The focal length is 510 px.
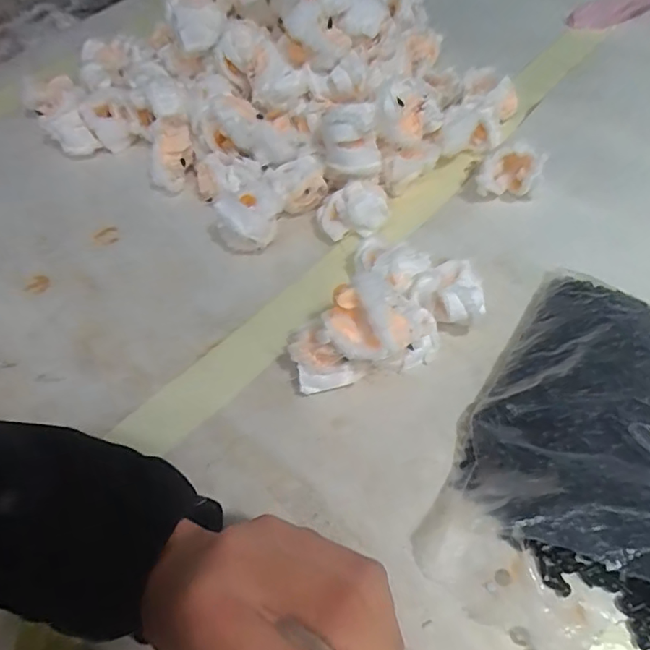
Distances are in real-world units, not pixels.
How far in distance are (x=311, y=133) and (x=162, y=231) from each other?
0.159m

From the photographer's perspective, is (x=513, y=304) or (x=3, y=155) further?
(x=3, y=155)

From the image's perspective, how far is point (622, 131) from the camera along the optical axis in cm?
48.1

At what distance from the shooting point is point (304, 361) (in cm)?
35.2

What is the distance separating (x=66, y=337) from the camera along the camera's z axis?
409 millimetres

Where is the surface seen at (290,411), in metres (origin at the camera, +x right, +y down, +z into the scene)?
(-0.023, 0.060, 0.361)

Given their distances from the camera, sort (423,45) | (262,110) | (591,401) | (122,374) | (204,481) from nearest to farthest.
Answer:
1. (591,401)
2. (204,481)
3. (122,374)
4. (262,110)
5. (423,45)

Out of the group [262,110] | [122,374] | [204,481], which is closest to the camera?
[204,481]

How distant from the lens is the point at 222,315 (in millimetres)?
419

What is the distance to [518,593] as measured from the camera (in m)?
0.287

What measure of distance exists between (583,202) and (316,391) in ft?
0.979

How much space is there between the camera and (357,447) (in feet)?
1.127

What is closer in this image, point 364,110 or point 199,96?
point 364,110

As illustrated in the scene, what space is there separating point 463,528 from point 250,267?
26.2 cm

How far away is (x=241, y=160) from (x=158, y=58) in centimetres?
18.5

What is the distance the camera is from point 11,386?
15.63 inches

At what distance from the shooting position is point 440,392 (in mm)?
361

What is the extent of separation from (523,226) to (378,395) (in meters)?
0.207

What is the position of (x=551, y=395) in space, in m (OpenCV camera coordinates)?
(0.145, 0.045, 0.316)

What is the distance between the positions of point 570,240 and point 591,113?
0.550 feet

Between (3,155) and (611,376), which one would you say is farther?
(3,155)

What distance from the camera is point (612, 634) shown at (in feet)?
0.891

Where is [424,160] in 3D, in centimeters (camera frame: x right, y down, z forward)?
(8.9, -14.6, 44.9)
